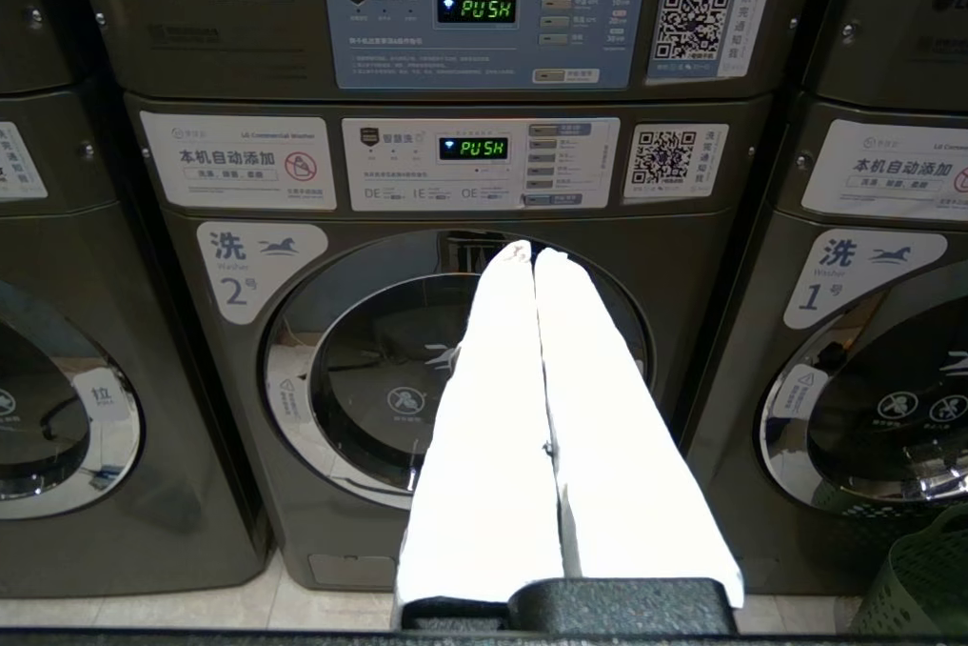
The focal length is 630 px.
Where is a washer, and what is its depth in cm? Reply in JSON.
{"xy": [53, 477], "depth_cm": 96.8}
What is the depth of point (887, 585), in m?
0.979
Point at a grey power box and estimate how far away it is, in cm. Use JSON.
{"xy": [413, 30], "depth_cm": 56.2}
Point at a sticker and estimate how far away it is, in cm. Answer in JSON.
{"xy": [240, 161], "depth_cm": 64.3}
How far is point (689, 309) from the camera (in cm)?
82.2
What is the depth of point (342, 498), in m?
1.030
